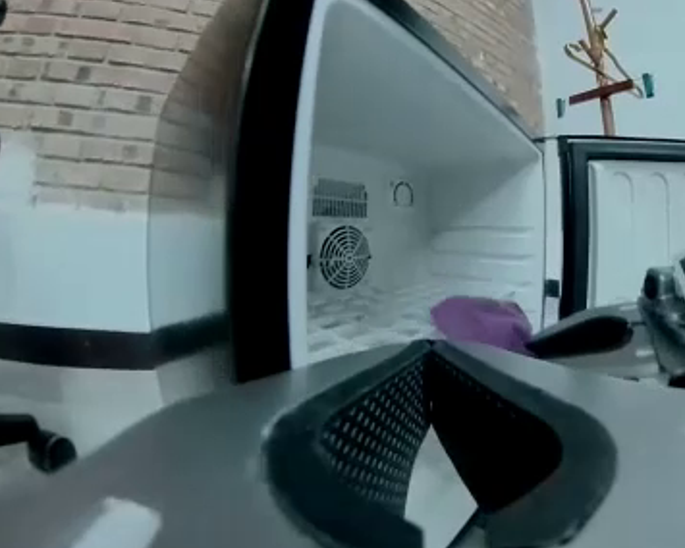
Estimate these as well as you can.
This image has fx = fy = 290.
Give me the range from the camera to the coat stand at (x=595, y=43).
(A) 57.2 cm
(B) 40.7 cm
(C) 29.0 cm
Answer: B
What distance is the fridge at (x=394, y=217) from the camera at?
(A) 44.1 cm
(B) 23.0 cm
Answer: A
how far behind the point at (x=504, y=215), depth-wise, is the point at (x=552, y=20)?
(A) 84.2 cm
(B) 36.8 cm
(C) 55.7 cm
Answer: C
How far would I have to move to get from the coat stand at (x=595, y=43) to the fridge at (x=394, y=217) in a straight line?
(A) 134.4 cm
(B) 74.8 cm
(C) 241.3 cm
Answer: B
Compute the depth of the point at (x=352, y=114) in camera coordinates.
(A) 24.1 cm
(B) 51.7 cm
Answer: A
